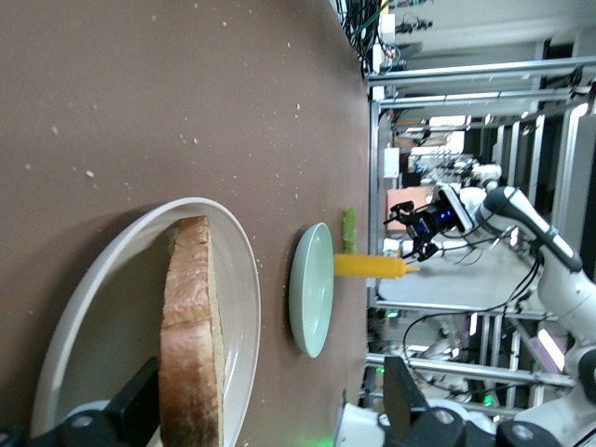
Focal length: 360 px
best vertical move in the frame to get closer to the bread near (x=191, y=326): up
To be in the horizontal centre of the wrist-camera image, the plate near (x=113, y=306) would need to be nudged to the right.
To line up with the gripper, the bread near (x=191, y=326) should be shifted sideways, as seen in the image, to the right.
